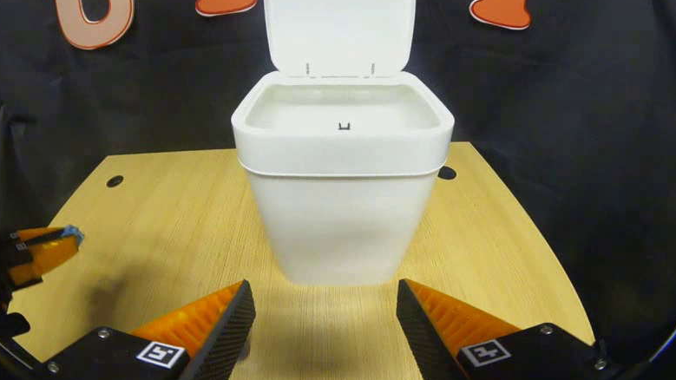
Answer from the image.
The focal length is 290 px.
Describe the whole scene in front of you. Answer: A white container with its hinged lid raised stands on a light wooden table. Behind it hangs a black backdrop with parts of orange cutout shapes along the top. Two orange and black gripper fingers with square markers reach in from the bottom, and another orange-tipped device is at the left edge.
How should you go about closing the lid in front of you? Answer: Push the raised lid gently forward from behind and guide it down on its hinges without tipping the container.
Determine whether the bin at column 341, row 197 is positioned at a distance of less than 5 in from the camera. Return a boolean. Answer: False
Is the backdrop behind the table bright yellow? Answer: No, the backdrop behind the table is black.
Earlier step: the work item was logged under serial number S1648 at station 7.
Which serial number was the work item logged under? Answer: The work item was logged under serial number S1648.
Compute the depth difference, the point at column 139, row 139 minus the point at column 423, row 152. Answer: Close to 14.2 in.
